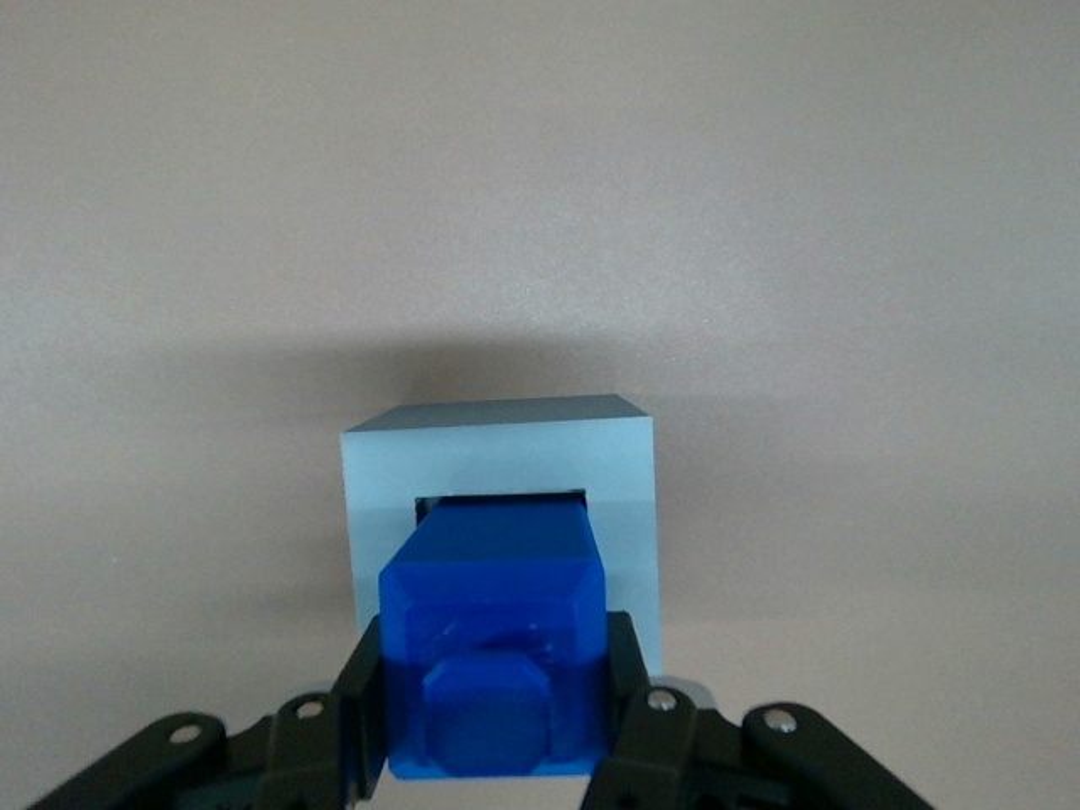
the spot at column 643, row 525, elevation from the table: 3 inches
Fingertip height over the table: 5 inches
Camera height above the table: 11 inches
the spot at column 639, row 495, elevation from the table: 3 inches
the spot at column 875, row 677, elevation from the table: 0 inches
